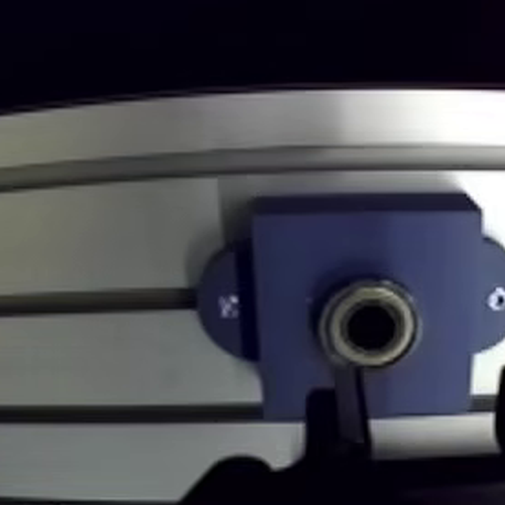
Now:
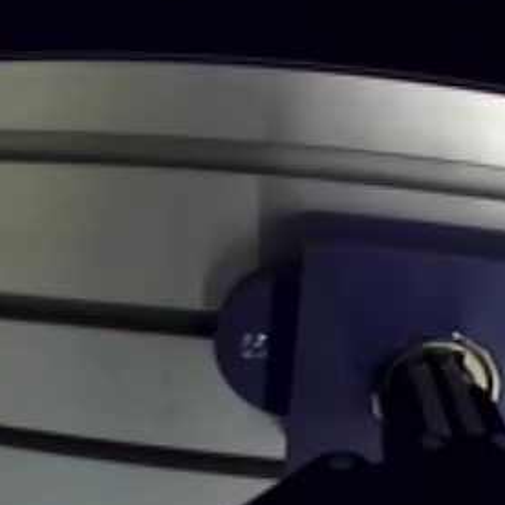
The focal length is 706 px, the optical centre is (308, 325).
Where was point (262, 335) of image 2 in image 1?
[233, 298]
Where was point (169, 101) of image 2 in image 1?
[141, 129]
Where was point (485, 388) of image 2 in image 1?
[409, 318]
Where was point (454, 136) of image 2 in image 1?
[365, 126]
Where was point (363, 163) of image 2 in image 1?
[294, 157]
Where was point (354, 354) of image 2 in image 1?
[303, 300]
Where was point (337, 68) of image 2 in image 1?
[264, 87]
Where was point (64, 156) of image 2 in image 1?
[67, 181]
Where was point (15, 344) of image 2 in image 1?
[42, 335]
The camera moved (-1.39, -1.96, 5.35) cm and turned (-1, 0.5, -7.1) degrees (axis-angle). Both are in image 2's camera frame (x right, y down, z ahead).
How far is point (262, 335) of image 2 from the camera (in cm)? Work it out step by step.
Same point in image 1: (233, 298)
Lens distortion: small
Without the rotation = (233, 298) rotated by (1, -0.5, 7.1) degrees = (231, 276)
Parallax in y = 276 − 335 = -59 px
Pixels from centre = 276 − 325 = -49 px
Depth = (focal length × move down − pixels from centre × move ahead) / parallax = (706 × (-1.96) − (-49) × 5.35) / (-59) = (-1383.76 − (-262.15)) / (-59) = -1121.61 / (-59) = 19.0 cm
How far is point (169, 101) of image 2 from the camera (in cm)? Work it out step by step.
Same point in image 1: (141, 129)
Lens distortion: too large to triangulate
Depth by eye ≈ 17.2 cm
